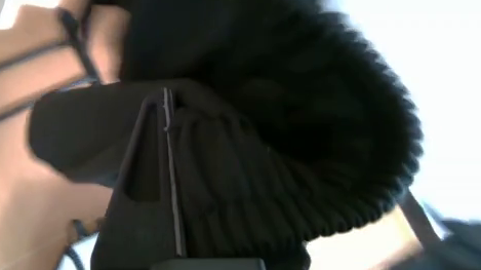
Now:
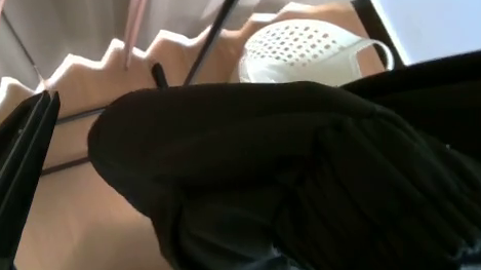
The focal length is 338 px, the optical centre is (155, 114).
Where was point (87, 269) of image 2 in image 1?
[21, 225]
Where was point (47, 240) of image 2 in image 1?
out of view
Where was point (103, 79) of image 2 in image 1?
[5, 31]
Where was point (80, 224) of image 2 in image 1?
[5, 183]
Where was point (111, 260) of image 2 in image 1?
[44, 211]
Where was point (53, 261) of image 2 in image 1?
out of view
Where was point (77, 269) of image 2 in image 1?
[10, 227]
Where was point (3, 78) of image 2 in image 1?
out of view
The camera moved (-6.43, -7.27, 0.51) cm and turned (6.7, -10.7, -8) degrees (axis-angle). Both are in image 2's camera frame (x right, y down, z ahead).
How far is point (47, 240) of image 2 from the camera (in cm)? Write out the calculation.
Same point in image 1: out of view, so can't triangulate
Depth by eye ≈ 112.4 cm
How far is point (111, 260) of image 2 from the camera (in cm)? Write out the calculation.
Same point in image 1: (44, 211)
Lens distortion: small
Without the rotation = (44, 211) rotated by (-6.7, 10.7, 8) degrees = (93, 238)
Shift in y = 238 - 260 = -22 px
Pixels from centre = 238 - 114 = 124 px
Depth = (focal length × move down - pixels from centre × move ahead) / shift = (338 × (-7.27) - 124 × 0.51) / (-22) = (-2457.26 - 63.24) / (-22) = -2520.5 / (-22) = 114.6 cm
